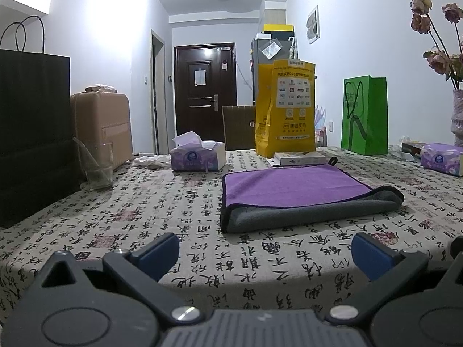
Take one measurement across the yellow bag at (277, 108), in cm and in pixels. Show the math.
Actual size ≈ 19.1 cm
Endpoints: (256, 108), (314, 108)
Size in the image = 314 - 256 = 58 px
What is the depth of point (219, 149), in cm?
71.6
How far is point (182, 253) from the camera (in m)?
0.298
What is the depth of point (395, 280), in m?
0.071
